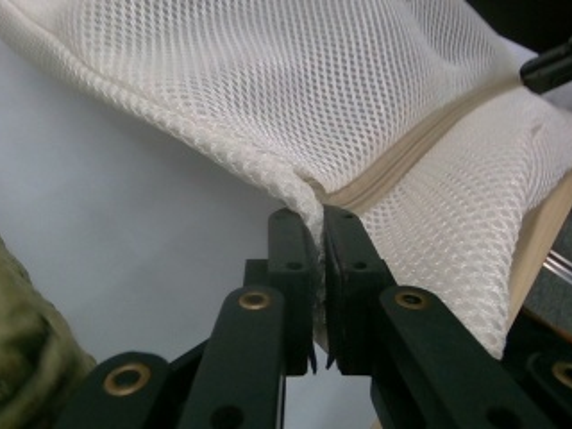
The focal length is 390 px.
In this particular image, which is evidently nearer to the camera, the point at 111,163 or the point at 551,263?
the point at 111,163

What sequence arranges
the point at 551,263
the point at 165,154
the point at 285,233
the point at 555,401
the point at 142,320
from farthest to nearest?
the point at 551,263 → the point at 165,154 → the point at 142,320 → the point at 285,233 → the point at 555,401

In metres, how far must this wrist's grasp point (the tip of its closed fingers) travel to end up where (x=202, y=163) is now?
0.149

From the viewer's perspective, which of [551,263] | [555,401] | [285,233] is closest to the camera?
[555,401]

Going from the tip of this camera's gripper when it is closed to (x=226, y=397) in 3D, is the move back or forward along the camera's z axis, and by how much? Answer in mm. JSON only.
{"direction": "back", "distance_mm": 63}

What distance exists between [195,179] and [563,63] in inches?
13.01

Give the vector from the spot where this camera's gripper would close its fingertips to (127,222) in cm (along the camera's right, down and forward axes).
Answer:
(-9.2, -0.3, 9.5)

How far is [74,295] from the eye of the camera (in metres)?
0.179

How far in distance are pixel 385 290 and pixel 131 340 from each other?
0.137 m

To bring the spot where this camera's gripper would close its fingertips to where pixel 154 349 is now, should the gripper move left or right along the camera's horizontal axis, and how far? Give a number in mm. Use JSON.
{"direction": "left", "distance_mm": 65}

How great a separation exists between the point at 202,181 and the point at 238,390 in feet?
0.640

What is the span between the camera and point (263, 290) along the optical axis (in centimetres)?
7.5

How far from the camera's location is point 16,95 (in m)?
0.251

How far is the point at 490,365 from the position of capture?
5.6 centimetres

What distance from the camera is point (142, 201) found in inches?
8.65

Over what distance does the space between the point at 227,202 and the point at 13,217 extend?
0.113 metres

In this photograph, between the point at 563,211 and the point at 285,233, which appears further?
the point at 563,211

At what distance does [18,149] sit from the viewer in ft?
0.736

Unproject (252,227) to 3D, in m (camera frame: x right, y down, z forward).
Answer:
(-0.019, 0.008, 0.222)

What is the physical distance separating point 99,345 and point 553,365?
0.168 m

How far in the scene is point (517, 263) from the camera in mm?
265

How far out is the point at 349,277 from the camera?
0.257 ft

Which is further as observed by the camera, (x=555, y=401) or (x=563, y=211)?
(x=563, y=211)

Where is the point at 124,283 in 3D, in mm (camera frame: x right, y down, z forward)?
(-79, 34, 187)

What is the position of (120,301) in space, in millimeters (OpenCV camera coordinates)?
(-79, 41, 182)

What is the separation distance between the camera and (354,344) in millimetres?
81

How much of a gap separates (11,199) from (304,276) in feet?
0.646
